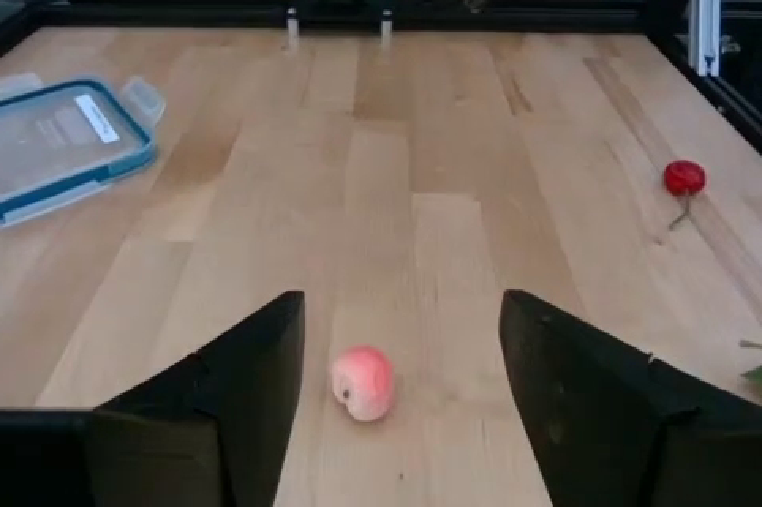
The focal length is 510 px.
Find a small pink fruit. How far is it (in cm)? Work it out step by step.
Position in the image: (361, 370)
Opposite edges: (362, 346), (362, 420)
Apparent size = 420 - 346 = 74 px
True size: about 3.3 cm
Distance from the camera = focal length * true size / apparent size = 510 * 3.3 / 74 = 22.7 cm
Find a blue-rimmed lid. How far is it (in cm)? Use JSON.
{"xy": [2, 160], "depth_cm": 38.8}
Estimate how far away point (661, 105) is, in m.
0.462
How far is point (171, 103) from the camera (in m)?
0.465
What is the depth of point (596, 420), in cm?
6.9
